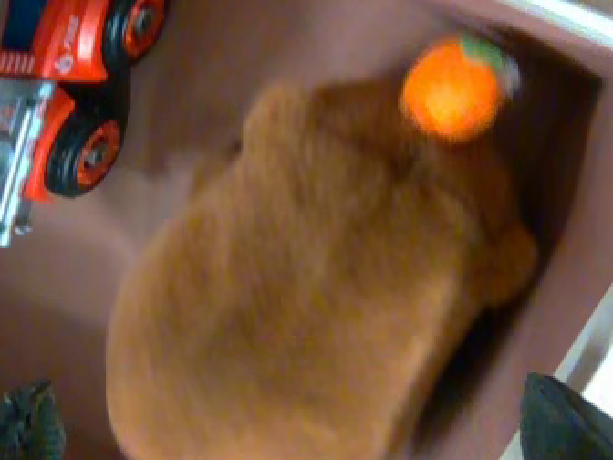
Question: wrist cam: the brown plush above or below the jaws' center line, how far
I need it in centimetres. Use a full sentence.
Answer: Seen from the wrist camera, the brown plush sits off the gripper axis vertically, at 0.4 centimetres up.

Question: How deep is the brown plush relative to the fingertips, in the gripper's pointing direction, in centimetres? Use a full sentence.
Answer: The axial distance from the jaws to the brown plush is 3.0 centimetres.

Question: In which direction and by how much should the end effector translate sideways to align with the brown plush, in centimetres? Use a full sentence.
Answer: The horizontal offset in the image from the tool tip to the brown plush is 0.7 centimetres right.

